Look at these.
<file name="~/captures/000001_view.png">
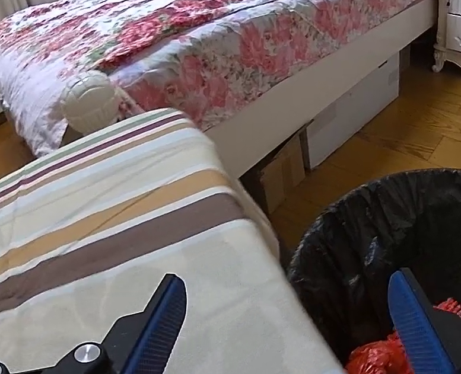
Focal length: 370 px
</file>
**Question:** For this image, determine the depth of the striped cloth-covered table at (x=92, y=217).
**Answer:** Around 259 millimetres.

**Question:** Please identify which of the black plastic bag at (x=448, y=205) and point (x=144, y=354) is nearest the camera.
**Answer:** I'd say point (x=144, y=354).

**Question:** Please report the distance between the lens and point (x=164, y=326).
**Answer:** Approximately 102 millimetres.

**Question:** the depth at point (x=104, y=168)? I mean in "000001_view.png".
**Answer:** 308 millimetres or so.

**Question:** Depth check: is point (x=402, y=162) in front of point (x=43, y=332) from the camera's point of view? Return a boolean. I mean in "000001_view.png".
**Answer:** False

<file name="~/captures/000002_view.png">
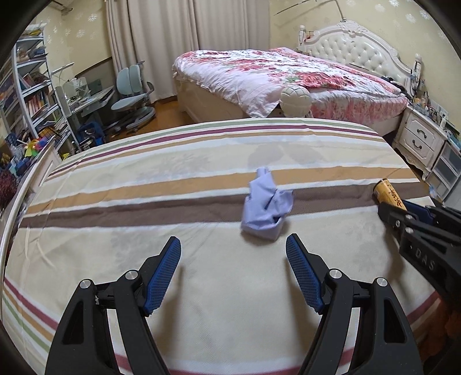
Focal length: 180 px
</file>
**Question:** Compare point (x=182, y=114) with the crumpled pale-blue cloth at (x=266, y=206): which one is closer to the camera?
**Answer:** I'd say the crumpled pale-blue cloth at (x=266, y=206).

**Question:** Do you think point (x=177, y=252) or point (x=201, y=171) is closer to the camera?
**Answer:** Point (x=177, y=252) is closer.

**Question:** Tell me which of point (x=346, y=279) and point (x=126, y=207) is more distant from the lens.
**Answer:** I think point (x=126, y=207).

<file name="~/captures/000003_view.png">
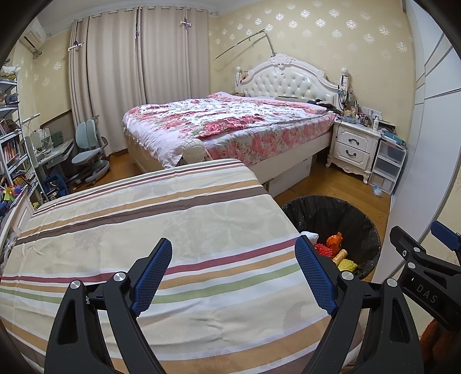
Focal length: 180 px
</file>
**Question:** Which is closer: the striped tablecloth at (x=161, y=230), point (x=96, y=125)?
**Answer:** Pretty sure it's the striped tablecloth at (x=161, y=230).

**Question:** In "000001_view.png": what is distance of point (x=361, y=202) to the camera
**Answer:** About 313 millimetres from the camera.

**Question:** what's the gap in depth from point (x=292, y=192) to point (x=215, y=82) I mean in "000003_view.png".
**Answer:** 1546 millimetres farther.

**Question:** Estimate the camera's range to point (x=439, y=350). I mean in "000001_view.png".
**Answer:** About 71 millimetres.

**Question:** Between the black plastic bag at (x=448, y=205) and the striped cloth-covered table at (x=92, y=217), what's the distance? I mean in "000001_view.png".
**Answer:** Around 313 millimetres, point to point.

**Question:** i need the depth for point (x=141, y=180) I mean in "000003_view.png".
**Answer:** I'd estimate 419 millimetres.

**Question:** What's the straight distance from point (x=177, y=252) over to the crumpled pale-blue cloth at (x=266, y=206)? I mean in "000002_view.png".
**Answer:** 75 millimetres

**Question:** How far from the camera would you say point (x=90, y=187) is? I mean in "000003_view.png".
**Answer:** About 1638 millimetres from the camera.

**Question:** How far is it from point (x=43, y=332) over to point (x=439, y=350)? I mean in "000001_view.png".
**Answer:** Just about 208 millimetres.

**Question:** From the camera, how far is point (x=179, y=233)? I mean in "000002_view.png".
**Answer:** Approximately 142 millimetres.

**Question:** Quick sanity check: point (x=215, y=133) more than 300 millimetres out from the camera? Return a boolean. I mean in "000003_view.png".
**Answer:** True

